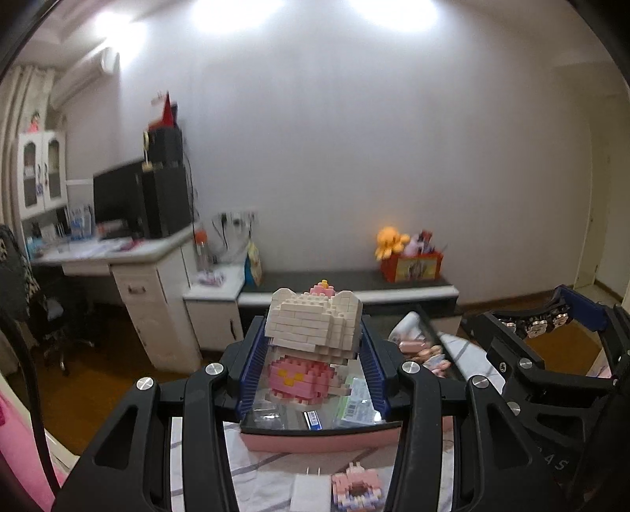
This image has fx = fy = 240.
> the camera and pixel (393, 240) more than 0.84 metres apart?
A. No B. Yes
B
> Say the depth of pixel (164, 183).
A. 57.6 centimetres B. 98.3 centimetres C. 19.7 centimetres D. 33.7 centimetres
B
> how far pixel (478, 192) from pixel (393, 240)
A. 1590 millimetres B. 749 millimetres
B
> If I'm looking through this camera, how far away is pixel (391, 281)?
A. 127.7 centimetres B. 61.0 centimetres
A
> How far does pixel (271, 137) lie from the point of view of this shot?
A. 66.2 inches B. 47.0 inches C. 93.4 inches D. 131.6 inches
B
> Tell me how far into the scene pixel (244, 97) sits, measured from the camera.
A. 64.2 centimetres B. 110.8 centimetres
B
